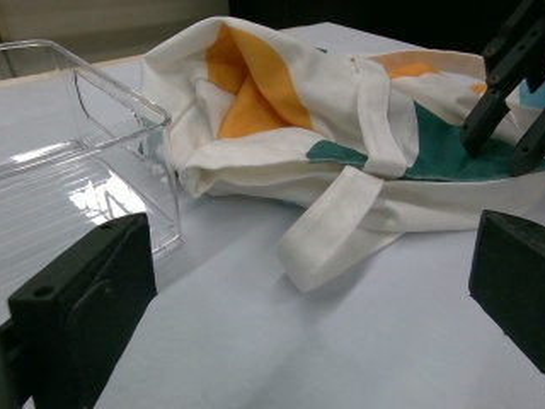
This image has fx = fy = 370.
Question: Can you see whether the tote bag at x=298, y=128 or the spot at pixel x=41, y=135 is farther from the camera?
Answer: The spot at pixel x=41, y=135 is further.

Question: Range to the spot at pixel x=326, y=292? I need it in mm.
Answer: That's 197 millimeters.

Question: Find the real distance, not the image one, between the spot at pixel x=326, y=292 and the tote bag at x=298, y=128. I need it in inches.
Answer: Somewhere around 4.5 inches.

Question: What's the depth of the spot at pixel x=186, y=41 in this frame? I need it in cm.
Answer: Somewhere near 25.3 centimeters.

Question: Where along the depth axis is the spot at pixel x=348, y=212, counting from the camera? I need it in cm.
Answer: The spot at pixel x=348, y=212 sits about 18.8 centimeters away.

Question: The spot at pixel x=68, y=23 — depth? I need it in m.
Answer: Estimated at 1.329 meters.

